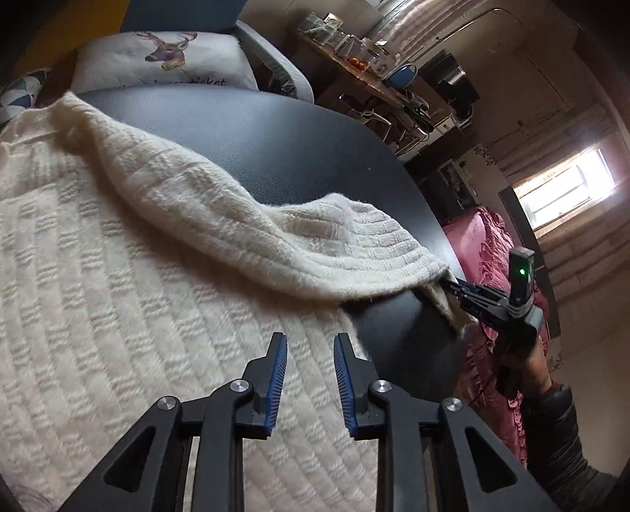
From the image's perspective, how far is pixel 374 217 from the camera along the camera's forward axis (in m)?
0.306

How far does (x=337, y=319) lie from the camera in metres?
0.210

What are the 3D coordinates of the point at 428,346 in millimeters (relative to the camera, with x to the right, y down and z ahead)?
(158, 97, 286)

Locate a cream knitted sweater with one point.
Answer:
[98, 275]

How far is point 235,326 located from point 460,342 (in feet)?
1.250

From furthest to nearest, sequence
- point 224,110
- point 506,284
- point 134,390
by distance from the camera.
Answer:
point 506,284, point 224,110, point 134,390

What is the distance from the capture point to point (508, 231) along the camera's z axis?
194.5 cm

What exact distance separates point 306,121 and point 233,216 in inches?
11.24

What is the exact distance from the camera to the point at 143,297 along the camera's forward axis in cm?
12.5

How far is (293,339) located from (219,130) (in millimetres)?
234

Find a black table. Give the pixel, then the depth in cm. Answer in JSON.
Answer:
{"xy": [275, 149], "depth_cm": 26.8}

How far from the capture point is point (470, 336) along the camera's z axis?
15.56 inches

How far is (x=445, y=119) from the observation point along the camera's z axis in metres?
1.405

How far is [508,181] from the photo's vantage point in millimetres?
1803

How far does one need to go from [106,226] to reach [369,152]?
1.509ft

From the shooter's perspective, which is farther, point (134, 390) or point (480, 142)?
point (480, 142)

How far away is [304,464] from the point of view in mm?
139

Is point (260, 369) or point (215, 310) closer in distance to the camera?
point (260, 369)

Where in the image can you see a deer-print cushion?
(169, 60)

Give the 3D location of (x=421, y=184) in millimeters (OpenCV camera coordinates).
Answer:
(1179, -942, 2240)
